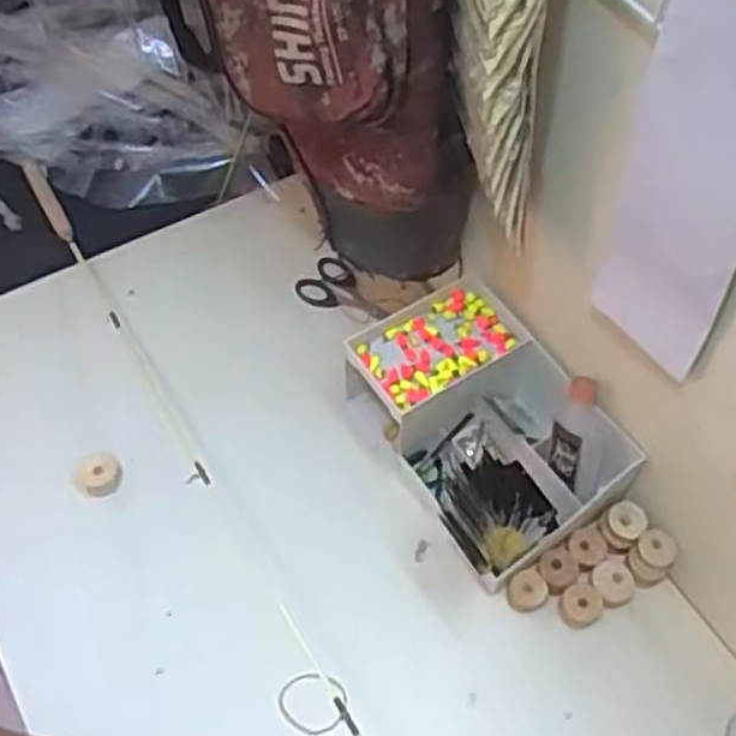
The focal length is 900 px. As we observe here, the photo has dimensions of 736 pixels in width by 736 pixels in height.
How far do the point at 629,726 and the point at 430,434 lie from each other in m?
0.281

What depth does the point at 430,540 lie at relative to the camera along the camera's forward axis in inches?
30.85

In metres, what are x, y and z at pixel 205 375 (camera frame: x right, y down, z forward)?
(-0.156, 0.006, 0.876)

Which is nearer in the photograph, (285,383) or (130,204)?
(285,383)

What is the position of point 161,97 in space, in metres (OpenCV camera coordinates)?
(-0.231, -0.304, 1.005)

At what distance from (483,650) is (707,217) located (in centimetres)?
39.7

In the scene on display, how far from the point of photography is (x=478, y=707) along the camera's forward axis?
0.721 meters

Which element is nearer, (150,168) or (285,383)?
(285,383)

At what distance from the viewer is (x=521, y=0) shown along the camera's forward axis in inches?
20.23

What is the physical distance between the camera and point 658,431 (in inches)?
28.70

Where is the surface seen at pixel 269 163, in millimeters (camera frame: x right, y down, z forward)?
(-108, -225, 983)

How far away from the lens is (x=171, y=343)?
89.2 cm

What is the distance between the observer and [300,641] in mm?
740

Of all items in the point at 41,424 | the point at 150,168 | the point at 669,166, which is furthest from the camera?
the point at 150,168

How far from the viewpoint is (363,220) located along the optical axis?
784 millimetres

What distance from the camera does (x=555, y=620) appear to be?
2.430ft

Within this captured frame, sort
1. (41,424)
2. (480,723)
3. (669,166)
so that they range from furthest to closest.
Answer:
(41,424), (480,723), (669,166)

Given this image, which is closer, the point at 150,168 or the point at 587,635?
the point at 587,635

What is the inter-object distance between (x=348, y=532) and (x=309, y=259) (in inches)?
11.39

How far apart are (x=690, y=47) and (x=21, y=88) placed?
0.823m

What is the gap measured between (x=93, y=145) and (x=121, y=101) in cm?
7.4

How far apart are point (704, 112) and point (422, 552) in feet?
1.452

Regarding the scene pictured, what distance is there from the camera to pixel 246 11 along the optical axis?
24.53 inches
